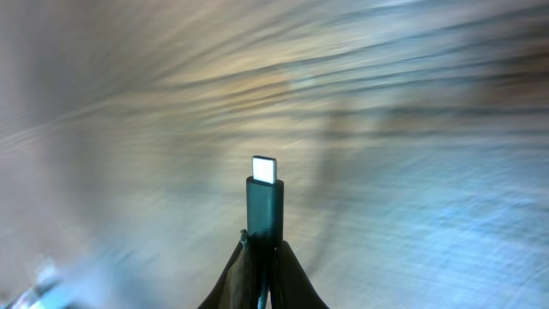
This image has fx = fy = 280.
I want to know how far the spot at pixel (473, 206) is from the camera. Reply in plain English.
I'd estimate 9.9 centimeters.
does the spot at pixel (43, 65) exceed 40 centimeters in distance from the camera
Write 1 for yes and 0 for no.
0
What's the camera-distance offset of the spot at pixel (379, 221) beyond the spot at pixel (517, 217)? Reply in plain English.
I'd say 3.0 centimeters.
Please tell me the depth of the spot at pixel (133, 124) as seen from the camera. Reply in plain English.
Estimated at 20.2 centimeters.
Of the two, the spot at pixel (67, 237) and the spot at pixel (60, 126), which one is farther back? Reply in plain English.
My answer is the spot at pixel (67, 237).
